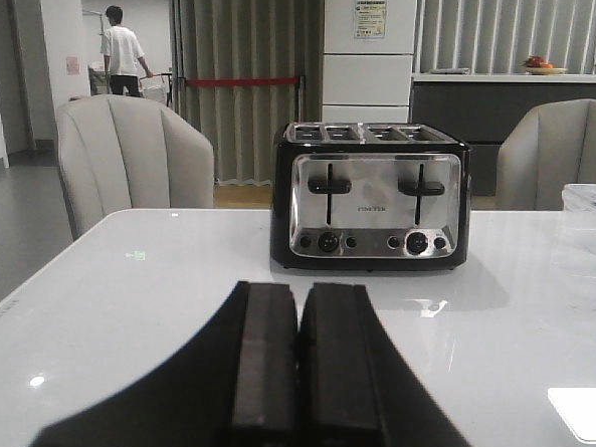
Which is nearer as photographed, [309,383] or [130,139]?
[309,383]

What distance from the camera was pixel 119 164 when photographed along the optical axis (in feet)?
5.11

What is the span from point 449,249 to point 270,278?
0.24 metres

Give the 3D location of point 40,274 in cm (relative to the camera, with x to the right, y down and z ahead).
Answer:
(-33.7, 6.7, 65.5)

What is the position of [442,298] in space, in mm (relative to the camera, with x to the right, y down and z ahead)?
(174, 91, 598)

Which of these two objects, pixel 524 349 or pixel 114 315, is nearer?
pixel 524 349

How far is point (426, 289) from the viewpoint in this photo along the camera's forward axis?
621 mm

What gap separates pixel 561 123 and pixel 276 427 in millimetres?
1806

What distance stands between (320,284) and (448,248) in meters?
0.56

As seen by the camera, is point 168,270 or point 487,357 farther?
point 168,270

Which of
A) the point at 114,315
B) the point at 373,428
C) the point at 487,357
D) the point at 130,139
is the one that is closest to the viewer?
the point at 373,428

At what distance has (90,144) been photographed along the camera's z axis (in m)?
1.49

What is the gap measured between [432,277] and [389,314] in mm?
124

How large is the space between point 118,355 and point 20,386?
8.2cm

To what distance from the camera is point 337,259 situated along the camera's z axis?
64.2 cm

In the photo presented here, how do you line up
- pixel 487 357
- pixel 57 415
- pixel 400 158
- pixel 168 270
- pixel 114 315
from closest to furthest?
pixel 57 415, pixel 487 357, pixel 114 315, pixel 400 158, pixel 168 270

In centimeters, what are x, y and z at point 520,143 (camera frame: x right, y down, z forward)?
(72.5, -26.3, 160.5)

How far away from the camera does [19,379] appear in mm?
445

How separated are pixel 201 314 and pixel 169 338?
5.3 centimetres

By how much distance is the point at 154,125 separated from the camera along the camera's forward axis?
159.2cm

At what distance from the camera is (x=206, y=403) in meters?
0.07

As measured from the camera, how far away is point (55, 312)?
560 mm

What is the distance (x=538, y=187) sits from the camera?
165.3 cm
